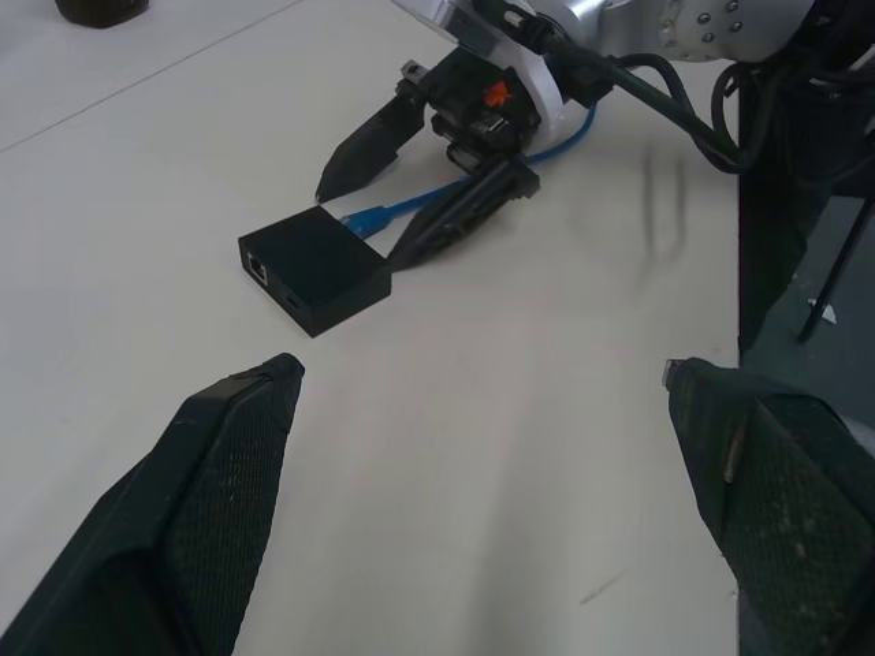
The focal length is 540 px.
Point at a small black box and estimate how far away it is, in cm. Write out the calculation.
Location: (315, 267)
Edges: (275, 224), (360, 310)
Size in the image = sqrt((360 - 275)**2 + (310 - 224)**2) = 121 px
Real size ~ 5.4 cm
Distance = focal length * real size / size in the image = 540 * 5.4 / 121 = 24.1 cm
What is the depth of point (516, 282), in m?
0.252
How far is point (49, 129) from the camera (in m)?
0.299
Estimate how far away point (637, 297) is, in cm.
25.6
